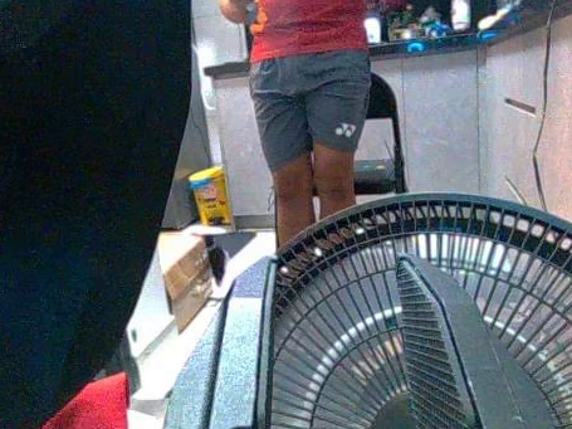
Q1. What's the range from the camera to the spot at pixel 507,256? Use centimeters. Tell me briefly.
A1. Depth: 29.0 cm.

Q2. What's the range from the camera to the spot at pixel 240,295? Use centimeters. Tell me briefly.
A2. Depth: 9.0 cm.

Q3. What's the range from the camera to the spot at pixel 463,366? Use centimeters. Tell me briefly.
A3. Depth: 7.6 cm.

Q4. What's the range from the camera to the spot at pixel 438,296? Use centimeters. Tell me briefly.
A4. Depth: 9.1 cm.

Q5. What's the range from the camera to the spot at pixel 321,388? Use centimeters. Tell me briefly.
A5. Depth: 34.0 cm.

